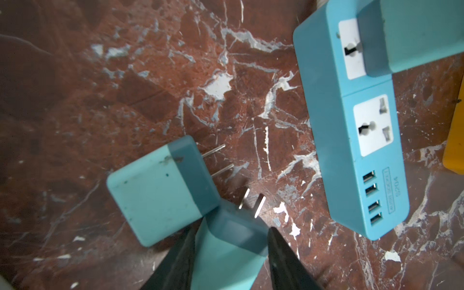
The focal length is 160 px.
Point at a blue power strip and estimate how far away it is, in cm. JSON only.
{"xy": [350, 100], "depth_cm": 10.7}
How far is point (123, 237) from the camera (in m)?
0.10
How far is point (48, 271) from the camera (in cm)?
9.1
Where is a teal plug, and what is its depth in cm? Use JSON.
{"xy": [163, 189], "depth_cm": 8.1}
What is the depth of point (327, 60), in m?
0.11
